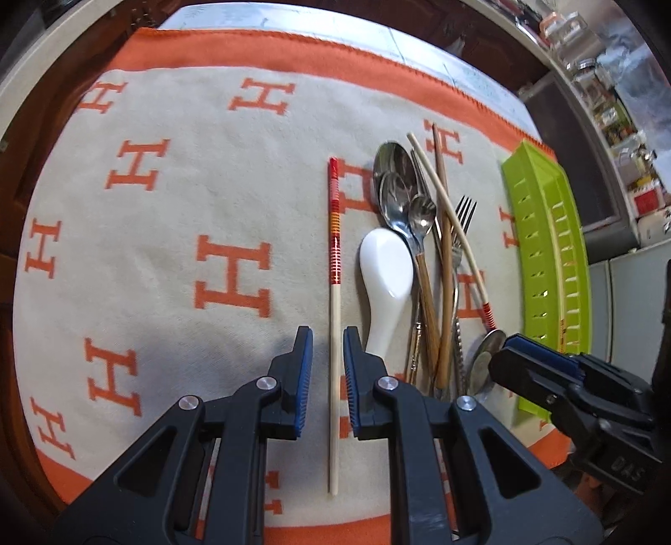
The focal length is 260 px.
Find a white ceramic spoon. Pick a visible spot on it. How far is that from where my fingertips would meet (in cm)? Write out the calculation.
Where the fingertips would meet: pixel (328, 331), depth: about 13.1 cm
White ceramic spoon: pixel (385, 260), depth: about 15.0 cm
Ahead = object depth - fingertip depth = 15.0 - 13.1 = 1.9 cm
Right of the fingertips: about 3.4 cm
Down from the fingertips: about -3.7 cm
Total distance = sqrt(ahead^2 + right^2 + down^2) = sqrt(1.9^2 + 3.4^2 + (-3.7)^2) = 5.4 cm
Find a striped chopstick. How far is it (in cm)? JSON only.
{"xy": [334, 195], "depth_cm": 16.3}
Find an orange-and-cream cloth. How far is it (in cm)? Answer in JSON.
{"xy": [175, 241], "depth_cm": 13.3}
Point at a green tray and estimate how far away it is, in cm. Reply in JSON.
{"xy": [537, 186], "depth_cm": 18.2}
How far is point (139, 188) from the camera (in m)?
0.13
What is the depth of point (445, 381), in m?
0.14
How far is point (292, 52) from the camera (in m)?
0.19
